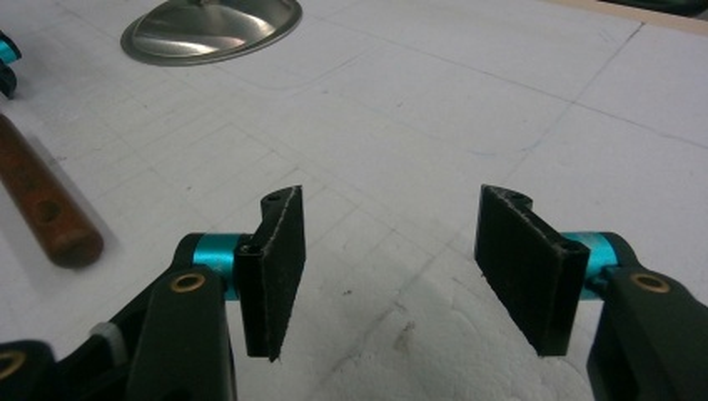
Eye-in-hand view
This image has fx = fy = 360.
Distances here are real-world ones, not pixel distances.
The distance separating the point at <460, 139> and the point at <409, 370> is roughly 114 mm.
In this image, the depth of the point at <134, 146> is roughly 195 mm.
Between the point at <585, 371> and the point at <216, 214>, the object deeper in the scene is the point at <216, 214>.
